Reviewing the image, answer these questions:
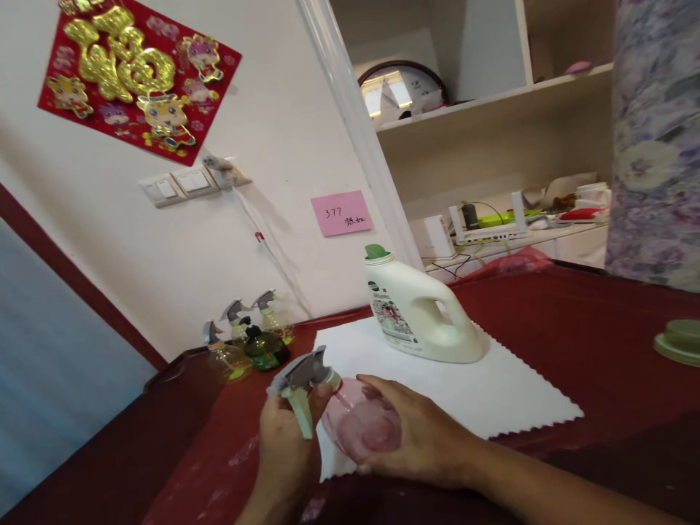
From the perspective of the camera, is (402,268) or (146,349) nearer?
(402,268)

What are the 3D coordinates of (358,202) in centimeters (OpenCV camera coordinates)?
(2.1, -21.1, 60.5)

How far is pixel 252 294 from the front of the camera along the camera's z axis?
26.02 inches

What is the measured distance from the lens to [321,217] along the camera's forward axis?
0.618 metres

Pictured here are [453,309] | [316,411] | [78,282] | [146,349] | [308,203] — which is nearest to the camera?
[316,411]

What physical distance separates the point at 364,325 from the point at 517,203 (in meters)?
0.644

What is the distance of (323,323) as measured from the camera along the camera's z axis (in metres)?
0.684

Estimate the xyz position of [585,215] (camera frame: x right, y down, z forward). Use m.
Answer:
(0.738, -0.193, 0.710)

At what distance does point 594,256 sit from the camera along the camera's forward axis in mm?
747

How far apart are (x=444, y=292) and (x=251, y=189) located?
551mm

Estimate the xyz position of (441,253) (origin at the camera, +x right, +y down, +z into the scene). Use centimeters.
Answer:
(28.8, -3.7, 71.7)

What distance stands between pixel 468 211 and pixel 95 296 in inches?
51.76

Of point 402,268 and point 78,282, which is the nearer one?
point 402,268

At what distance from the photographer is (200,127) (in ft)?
1.749

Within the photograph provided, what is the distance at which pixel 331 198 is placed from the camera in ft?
1.975

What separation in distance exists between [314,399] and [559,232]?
889mm

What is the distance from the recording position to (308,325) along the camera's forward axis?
0.696 m

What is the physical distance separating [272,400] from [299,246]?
0.471 meters

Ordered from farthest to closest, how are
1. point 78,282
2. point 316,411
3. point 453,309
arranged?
point 78,282 → point 453,309 → point 316,411

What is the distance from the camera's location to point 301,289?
682mm

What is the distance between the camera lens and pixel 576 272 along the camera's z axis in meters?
0.603

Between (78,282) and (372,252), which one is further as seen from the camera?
(78,282)

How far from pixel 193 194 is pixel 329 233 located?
36.4 centimetres
